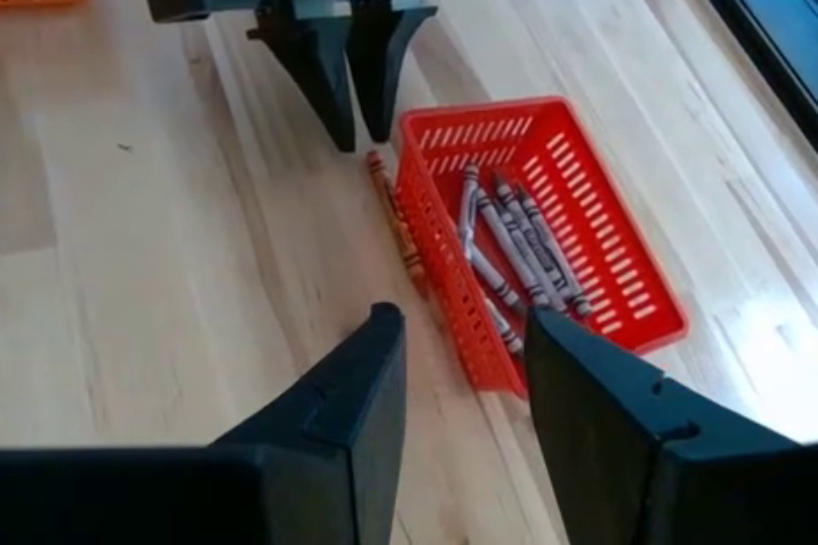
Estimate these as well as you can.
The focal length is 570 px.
With respect to the gripper, is the orange basket located at (521, 136) located on the left or on the right? Tell me briefly.
Right.

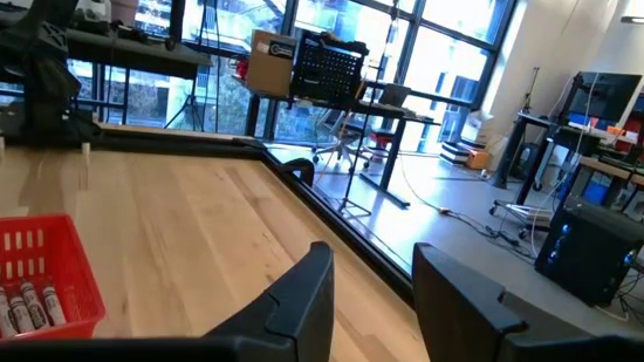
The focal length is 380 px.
With respect to the gripper, is the orange basket located at (27, 247) located on the left or on the right? Tell me briefly.
Left.

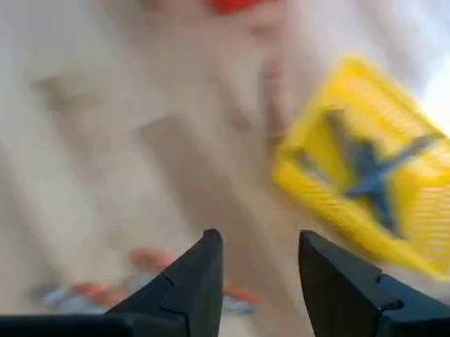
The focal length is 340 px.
With respect to the gripper, is the yellow basket located at (437, 181) located on the left or on the right? Tell me briefly.
Right.

